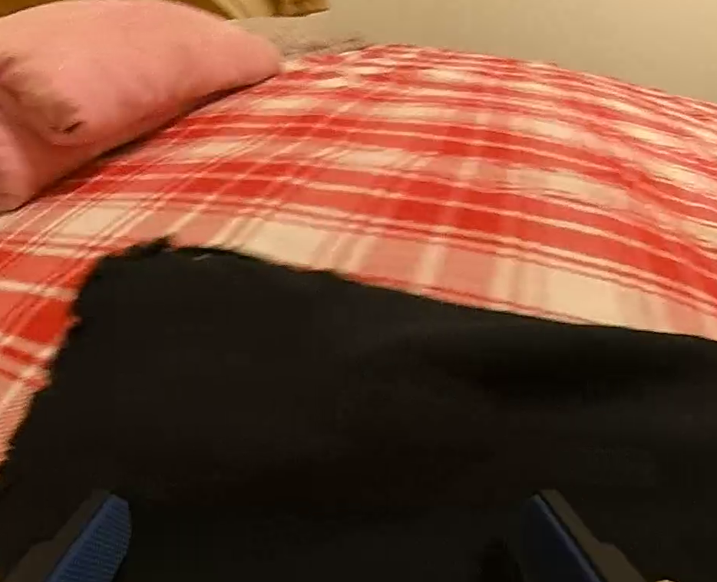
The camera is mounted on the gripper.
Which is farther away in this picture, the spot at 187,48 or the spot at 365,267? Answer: the spot at 187,48
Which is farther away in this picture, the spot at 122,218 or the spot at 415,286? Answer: the spot at 122,218
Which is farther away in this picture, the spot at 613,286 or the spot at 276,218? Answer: the spot at 276,218
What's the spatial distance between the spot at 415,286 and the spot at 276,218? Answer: about 114 mm
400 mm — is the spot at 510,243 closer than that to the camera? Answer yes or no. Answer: yes
